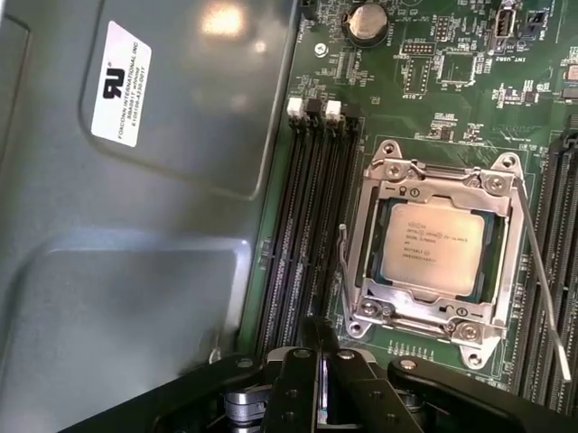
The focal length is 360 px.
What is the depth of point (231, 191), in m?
0.170
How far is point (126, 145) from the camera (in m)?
0.103
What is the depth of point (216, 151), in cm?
15.1
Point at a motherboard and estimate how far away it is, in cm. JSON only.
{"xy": [428, 125], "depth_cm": 17.9}
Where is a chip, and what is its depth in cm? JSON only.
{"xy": [434, 239], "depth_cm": 16.7}
